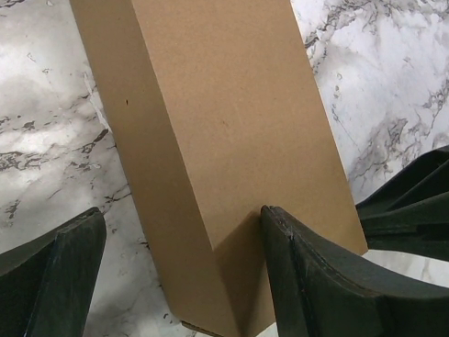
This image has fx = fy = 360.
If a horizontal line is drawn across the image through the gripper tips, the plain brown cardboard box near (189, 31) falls above it.
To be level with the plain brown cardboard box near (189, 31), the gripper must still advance 53 millimetres.
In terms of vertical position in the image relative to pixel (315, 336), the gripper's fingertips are further up.
